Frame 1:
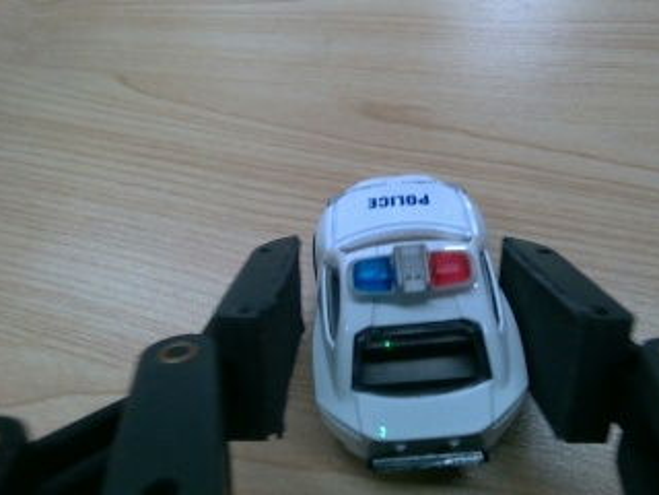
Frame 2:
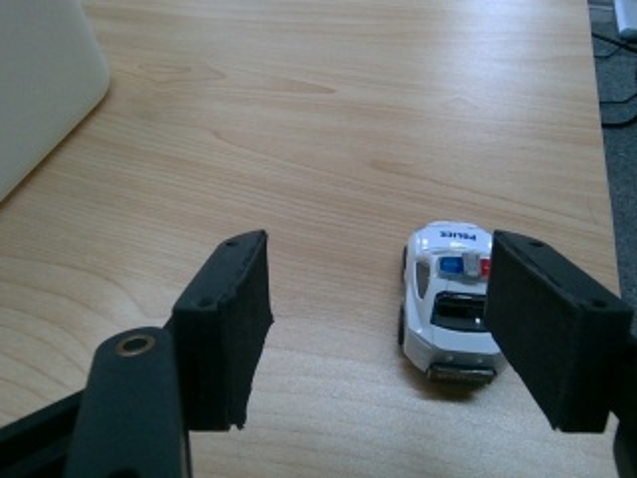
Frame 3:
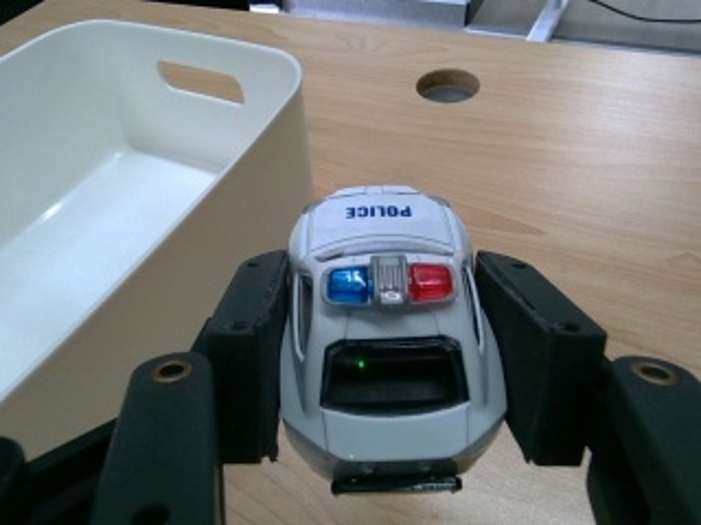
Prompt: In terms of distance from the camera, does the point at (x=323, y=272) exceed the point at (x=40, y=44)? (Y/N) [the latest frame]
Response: N

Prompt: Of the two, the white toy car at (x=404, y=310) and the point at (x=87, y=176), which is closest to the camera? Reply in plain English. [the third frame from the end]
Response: It looks like the white toy car at (x=404, y=310) is nearer.

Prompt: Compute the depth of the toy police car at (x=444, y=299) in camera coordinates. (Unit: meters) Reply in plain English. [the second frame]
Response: The depth is 0.144 m.

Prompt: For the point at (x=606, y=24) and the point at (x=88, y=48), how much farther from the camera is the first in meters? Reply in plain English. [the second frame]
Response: By about 1.169 m.

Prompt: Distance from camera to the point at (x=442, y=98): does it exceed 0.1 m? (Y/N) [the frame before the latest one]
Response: Y

